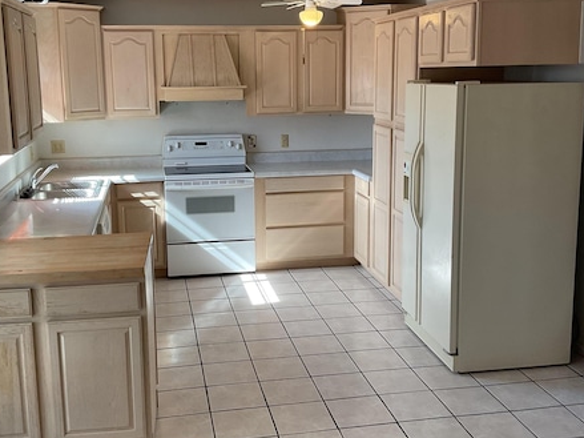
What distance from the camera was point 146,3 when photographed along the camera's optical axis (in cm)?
555

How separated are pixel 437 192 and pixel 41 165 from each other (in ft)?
11.3

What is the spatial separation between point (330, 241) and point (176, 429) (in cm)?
277

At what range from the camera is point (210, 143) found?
5787 mm

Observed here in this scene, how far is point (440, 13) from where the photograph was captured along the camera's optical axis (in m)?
3.85

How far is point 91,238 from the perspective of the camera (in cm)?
321

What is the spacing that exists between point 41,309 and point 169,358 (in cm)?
135

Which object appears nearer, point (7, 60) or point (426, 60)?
point (7, 60)

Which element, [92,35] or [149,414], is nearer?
[149,414]

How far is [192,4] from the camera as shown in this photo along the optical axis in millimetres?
5643

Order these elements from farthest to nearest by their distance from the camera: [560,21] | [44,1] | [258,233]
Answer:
[258,233] → [44,1] → [560,21]

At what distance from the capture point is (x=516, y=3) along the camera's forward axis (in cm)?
348

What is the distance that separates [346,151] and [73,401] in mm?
3915

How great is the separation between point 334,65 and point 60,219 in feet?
9.25

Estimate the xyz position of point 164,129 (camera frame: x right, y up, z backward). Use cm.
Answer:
(-112, 78, -584)

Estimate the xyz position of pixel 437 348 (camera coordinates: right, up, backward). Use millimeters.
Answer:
(840, -747, -3957)

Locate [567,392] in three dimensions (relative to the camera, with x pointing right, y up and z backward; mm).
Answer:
(1431, -897, -3570)

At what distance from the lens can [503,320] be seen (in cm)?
376

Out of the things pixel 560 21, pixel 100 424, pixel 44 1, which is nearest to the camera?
pixel 100 424

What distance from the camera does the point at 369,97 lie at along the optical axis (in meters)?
5.35

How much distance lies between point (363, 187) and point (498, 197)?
72.6 inches

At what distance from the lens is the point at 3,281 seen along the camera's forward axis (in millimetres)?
2677

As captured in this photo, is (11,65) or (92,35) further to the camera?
(92,35)
